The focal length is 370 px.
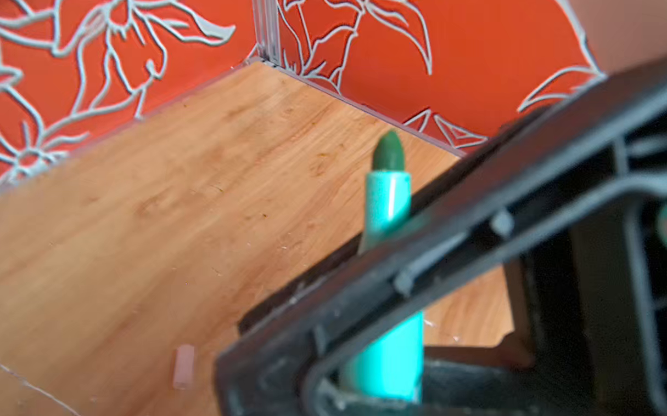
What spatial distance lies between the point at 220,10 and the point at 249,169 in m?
0.329

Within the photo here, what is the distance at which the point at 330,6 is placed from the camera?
0.703 metres

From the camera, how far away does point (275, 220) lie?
1.631ft

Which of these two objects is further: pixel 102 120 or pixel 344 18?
pixel 344 18

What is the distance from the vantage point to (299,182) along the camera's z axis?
0.548 meters

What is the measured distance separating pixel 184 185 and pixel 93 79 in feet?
0.680

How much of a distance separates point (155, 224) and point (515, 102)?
1.832ft

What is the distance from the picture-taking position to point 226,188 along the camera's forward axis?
0.533 m

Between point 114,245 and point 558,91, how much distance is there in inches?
25.05

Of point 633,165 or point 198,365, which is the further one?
point 198,365

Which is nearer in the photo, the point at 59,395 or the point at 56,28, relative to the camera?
the point at 59,395

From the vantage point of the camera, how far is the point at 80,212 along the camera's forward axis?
0.495 meters

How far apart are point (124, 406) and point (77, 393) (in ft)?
0.150

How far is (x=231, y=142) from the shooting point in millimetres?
599

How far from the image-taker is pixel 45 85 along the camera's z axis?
21.27 inches

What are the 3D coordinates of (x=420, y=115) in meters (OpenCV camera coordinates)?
(0.169, -0.164, 0.705)

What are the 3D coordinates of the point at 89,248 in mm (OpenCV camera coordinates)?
(-280, 46, 458)

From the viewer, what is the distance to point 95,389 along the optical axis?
0.353 metres

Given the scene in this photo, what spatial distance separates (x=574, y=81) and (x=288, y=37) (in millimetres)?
545

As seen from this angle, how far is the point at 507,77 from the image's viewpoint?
0.574 metres

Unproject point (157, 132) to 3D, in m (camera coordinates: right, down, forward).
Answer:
(-0.268, -0.107, 0.609)

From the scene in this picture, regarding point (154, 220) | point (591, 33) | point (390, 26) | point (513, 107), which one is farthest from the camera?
point (390, 26)

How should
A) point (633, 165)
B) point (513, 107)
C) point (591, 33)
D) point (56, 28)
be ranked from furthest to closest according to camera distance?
1. point (513, 107)
2. point (56, 28)
3. point (591, 33)
4. point (633, 165)
